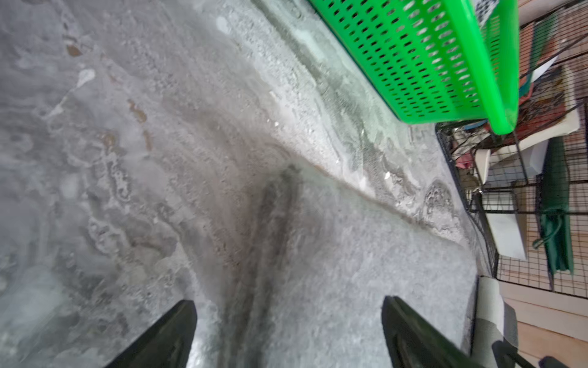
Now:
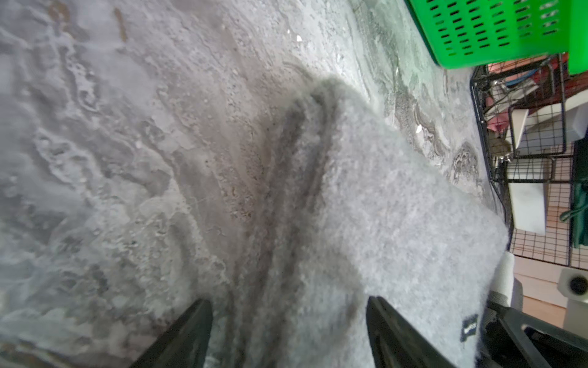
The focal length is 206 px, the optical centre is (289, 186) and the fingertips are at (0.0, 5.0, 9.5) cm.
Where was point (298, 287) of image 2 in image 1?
[270, 327]
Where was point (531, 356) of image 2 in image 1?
out of view
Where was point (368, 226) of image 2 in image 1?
[329, 272]
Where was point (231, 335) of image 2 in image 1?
[222, 367]
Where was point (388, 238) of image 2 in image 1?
[348, 280]
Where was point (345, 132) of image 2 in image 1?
[303, 208]
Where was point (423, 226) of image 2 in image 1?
[381, 267]
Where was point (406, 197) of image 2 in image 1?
[361, 246]
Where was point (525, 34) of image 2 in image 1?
[458, 106]
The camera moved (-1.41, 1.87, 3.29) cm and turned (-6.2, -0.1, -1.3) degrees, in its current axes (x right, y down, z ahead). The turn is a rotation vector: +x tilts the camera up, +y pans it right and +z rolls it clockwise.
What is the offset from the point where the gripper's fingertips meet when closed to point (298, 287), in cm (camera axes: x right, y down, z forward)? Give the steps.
Match in image 1: (270, 327)
Lens distortion: small
Corrected for the turn = (270, 327) rotated by (6.2, 0.1, 1.3) degrees = (269, 296)
Shift in x = 269 − 298 = -29 px
Pixels from centre = 269 − 289 = -20 px
Depth = (focal length × move right − pixels from centre × move ahead) / shift = (206 × (-1.41) − (-20) × 3.29) / (-29) = (-290.46 − (-65.8)) / (-29) = -224.66 / (-29) = 7.7 cm
Right of the camera ≈ 0.3 cm
Down from the camera ≈ 3.5 cm
From the fingertips = (right, down, depth) − fingertips = (0.3, 3.5, 7.7) − (0.0, 5.0, 9.5) = (0.3, -1.5, -1.8) cm
Would closing now pinch that exact spot? no
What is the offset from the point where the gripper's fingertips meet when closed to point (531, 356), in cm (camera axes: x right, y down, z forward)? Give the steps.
Match in image 1: out of view, so can't triangulate
Depth ≈ 17.3 cm
Right of the camera ≈ 20.4 cm
Down from the camera ≈ 13.4 cm
From the fingertips = (right, down, depth) − fingertips = (20.4, 13.4, 17.3) − (0.0, 5.0, 9.5) = (20.4, 8.4, 7.8) cm
Would closing now pinch that exact spot? no
